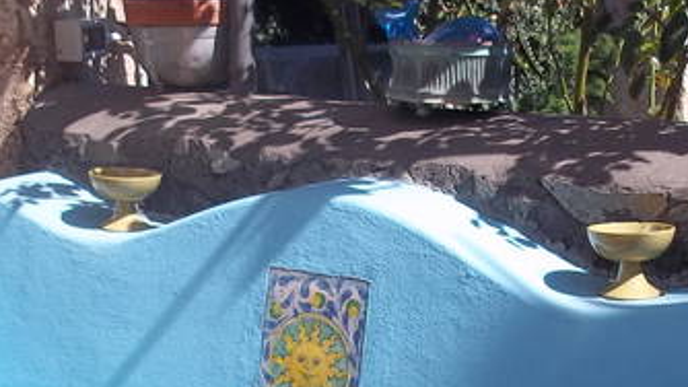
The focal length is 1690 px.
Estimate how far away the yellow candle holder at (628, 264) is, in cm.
252.0
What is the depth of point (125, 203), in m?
3.020
